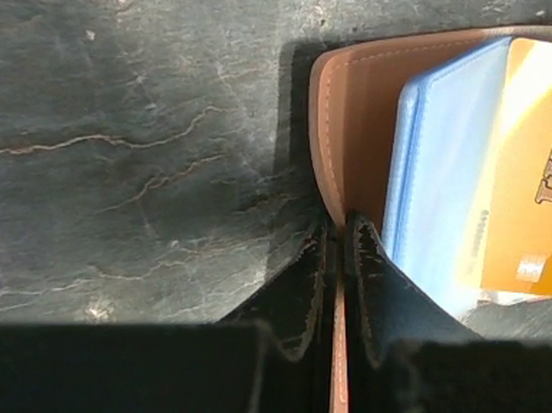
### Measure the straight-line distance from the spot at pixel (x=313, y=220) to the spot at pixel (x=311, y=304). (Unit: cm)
6.2 centimeters

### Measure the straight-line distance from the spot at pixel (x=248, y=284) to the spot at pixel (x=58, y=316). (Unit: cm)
4.5 centimeters

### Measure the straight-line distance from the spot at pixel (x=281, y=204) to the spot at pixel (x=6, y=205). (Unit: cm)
6.0 centimeters

